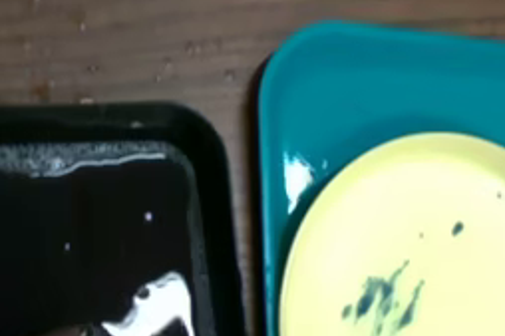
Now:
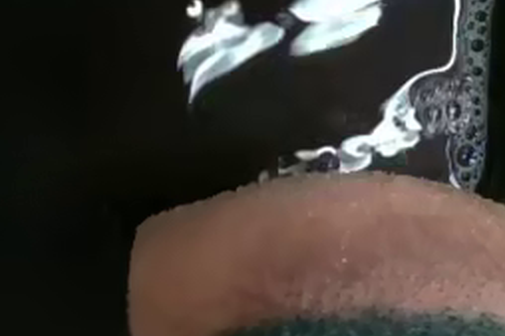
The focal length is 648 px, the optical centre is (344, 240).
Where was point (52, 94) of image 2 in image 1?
out of view
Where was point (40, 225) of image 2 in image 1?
out of view
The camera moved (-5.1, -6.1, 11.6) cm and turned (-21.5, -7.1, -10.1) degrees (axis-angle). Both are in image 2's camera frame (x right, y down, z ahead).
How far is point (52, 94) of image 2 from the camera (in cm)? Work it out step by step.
In image 1: out of view, so can't triangulate
Depth ~ 13.5 cm
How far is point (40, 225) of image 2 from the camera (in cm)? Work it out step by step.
In image 1: out of view, so can't triangulate
Depth ~ 14.1 cm
